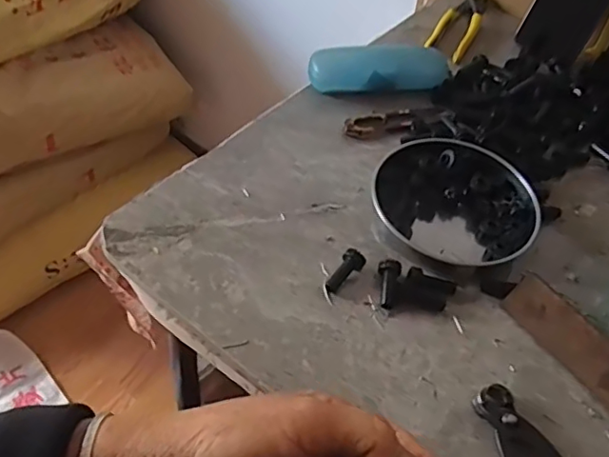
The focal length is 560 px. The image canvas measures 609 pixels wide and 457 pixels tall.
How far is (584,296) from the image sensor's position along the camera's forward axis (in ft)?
1.52

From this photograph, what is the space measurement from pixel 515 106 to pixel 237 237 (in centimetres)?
34.2

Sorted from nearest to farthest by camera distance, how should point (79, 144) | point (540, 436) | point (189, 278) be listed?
point (540, 436) < point (189, 278) < point (79, 144)

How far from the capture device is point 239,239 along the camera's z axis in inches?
18.02

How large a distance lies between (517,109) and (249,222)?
1.054 feet

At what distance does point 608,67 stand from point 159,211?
571 millimetres

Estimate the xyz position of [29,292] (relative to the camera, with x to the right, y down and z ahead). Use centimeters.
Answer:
(-59.2, 13.8, 121.3)

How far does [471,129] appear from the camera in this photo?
0.57 metres

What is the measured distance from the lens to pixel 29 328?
3.954 feet

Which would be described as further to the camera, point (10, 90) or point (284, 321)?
point (10, 90)

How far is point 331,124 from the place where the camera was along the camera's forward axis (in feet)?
1.88

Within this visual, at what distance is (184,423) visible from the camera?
24.4 cm

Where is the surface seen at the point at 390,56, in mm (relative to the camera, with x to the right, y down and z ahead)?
(91, -181, 594)

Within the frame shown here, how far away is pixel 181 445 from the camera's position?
0.23 metres

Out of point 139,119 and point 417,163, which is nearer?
point 417,163

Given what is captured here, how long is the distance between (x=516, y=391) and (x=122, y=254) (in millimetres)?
309

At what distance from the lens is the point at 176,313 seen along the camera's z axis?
413 millimetres

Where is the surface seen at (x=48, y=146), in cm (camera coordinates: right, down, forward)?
(-49.3, -15.8, 108.4)

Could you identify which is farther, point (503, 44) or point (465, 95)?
point (503, 44)

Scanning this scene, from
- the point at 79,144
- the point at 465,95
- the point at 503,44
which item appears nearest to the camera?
the point at 465,95

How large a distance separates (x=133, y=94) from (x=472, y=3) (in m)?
0.72

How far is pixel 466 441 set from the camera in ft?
1.22

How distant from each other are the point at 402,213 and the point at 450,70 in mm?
248
